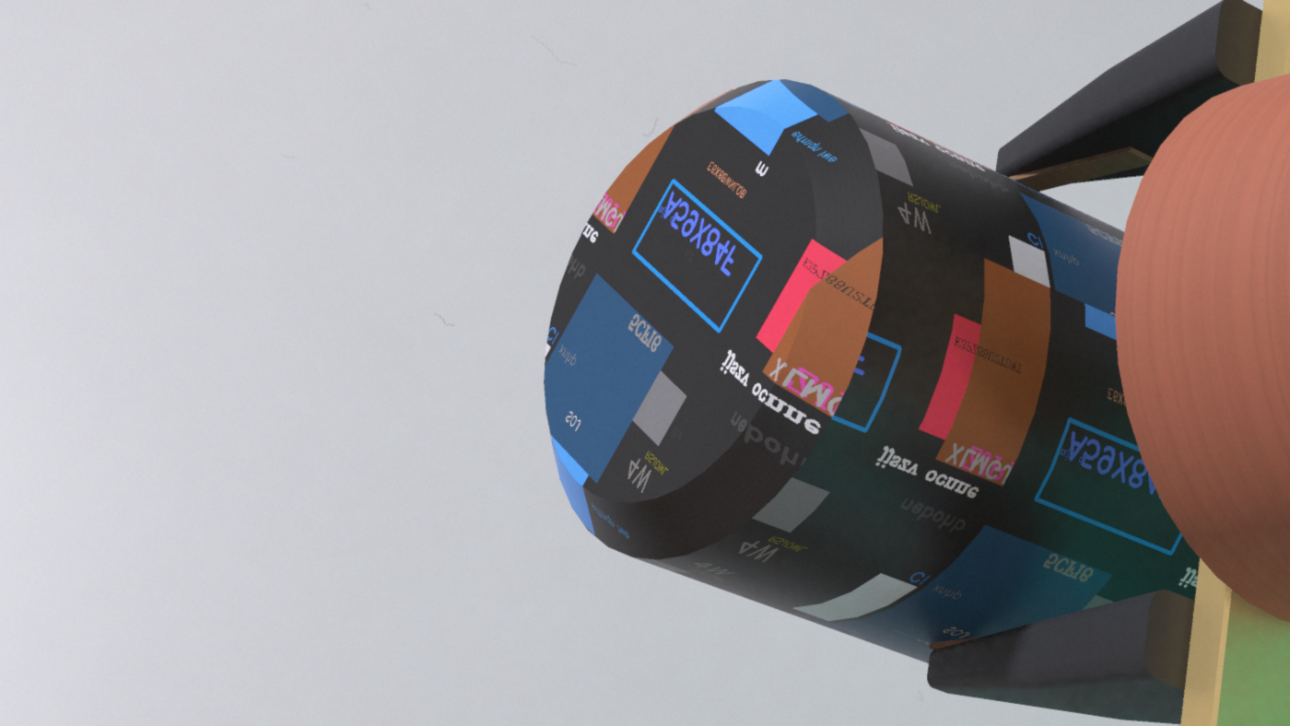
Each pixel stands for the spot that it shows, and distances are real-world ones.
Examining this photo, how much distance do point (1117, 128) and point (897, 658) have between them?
0.826 m

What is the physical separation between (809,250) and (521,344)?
0.889 m

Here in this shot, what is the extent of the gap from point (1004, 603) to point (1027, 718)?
0.819 m

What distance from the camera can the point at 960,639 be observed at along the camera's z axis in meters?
0.505

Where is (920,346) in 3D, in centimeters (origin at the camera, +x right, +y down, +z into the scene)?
(3.5, -0.2, 47.6)

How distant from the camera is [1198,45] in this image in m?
0.485

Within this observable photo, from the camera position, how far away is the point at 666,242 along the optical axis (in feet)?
1.640

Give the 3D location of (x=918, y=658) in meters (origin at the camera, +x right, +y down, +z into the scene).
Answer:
(0.038, 0.041, 0.522)

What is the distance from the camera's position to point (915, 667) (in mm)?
1317

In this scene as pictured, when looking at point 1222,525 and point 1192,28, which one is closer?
point 1222,525

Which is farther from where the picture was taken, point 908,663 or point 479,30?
point 479,30

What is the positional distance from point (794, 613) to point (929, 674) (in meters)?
0.020

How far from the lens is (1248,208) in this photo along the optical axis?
0.440 metres

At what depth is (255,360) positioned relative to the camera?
1.357m

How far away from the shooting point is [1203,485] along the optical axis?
447 mm

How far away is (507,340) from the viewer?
1362 millimetres

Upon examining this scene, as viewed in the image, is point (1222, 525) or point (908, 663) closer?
point (1222, 525)
